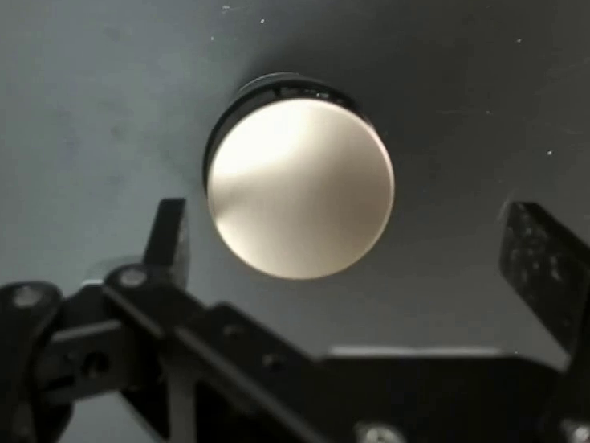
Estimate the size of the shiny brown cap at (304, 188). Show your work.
Physical size ~ 5.4 cm
Edge pixels: (206, 188), (393, 188)
Apparent size = 393 - 206 = 187 px
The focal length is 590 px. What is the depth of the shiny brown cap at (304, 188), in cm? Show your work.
Distance = focal length * physical size / apparent size = 590 * 5.4 / 187 = 17.0 cm
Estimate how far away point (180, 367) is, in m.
0.093
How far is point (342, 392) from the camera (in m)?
0.076
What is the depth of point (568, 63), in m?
0.277
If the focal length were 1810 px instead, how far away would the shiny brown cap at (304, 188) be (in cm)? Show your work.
Distance = focal length * physical size / apparent size = 1810 * 5.4 / 187 = 52.3 cm
